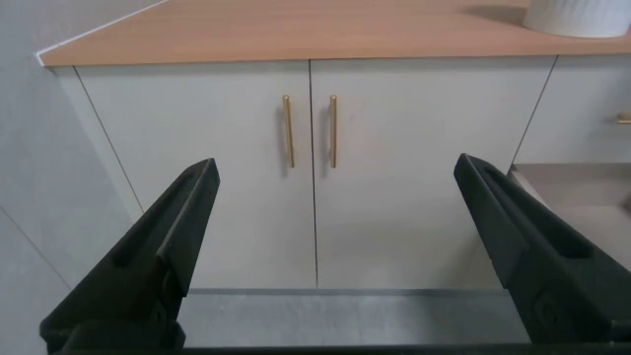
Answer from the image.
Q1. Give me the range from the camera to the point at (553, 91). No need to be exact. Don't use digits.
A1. fifty-five centimetres

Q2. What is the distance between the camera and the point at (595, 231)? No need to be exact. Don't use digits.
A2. seventy-five centimetres

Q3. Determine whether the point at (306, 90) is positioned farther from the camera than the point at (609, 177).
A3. no

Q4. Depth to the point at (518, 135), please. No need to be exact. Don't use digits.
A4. sixty centimetres

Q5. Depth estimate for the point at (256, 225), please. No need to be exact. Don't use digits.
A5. seventy-six centimetres

